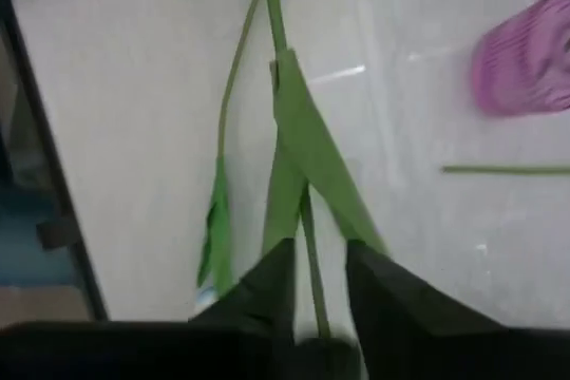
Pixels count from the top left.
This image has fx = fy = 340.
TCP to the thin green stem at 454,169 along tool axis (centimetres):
16.1
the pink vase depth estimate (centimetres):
19.5
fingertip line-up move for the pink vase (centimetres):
13.0 right, 4.8 up
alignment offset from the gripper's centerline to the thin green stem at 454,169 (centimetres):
11.8 right, 2.2 down
